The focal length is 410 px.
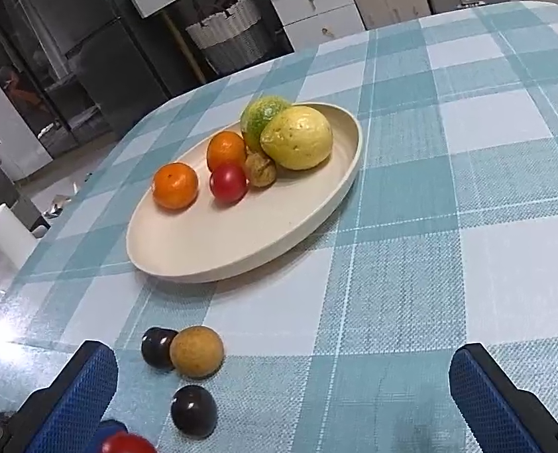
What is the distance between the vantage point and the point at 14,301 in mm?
359

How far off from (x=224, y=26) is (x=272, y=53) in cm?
26.7

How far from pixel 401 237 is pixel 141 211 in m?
0.20

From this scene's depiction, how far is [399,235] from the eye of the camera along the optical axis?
206 millimetres

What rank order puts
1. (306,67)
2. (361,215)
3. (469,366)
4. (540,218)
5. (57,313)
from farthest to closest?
(306,67) > (57,313) > (361,215) > (540,218) > (469,366)

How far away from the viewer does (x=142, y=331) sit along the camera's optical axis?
0.779 feet

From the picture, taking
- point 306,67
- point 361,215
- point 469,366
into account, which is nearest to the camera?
point 469,366

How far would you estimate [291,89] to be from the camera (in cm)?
43.0

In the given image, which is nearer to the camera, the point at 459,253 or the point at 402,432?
the point at 402,432

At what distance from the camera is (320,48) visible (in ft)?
1.65

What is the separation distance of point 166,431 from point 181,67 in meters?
2.03

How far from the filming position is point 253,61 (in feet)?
5.62

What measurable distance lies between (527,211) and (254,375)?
157mm

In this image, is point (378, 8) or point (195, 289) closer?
point (195, 289)

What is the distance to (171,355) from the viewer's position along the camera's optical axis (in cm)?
18.5

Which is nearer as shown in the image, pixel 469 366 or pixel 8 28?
pixel 469 366

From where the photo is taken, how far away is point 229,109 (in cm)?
46.3

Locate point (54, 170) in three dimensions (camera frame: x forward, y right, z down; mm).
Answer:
(2493, -1552, -394)

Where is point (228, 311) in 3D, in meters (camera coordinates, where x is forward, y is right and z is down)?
(0.219, -0.028, 0.047)

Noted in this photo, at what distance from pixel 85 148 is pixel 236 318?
8.566ft

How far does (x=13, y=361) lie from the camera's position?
0.28 meters

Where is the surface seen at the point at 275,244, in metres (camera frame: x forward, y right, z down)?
(0.209, -0.002, 0.009)

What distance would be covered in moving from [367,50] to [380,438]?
41.7 cm
